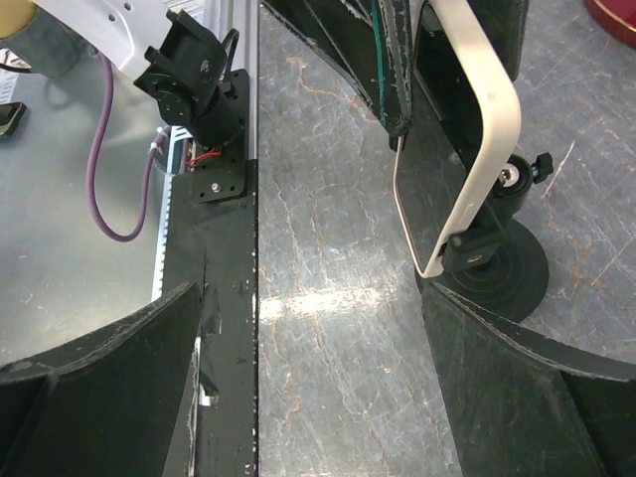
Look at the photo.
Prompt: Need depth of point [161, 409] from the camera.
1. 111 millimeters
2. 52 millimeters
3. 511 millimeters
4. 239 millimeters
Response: 1.

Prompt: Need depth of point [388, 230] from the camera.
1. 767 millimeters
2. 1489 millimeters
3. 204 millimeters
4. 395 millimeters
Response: 4.

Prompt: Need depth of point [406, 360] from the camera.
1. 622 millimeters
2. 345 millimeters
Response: 2.

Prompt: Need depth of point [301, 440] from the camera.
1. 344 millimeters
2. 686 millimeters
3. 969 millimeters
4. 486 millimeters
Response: 1.

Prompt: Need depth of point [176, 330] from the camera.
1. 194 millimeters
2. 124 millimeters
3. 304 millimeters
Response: 2.

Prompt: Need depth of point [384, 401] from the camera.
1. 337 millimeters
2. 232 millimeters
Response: 1.

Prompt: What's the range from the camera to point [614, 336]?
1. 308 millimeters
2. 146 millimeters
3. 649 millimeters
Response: 1.

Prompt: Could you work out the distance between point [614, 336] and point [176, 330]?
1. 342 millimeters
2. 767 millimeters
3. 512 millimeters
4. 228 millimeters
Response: 1.

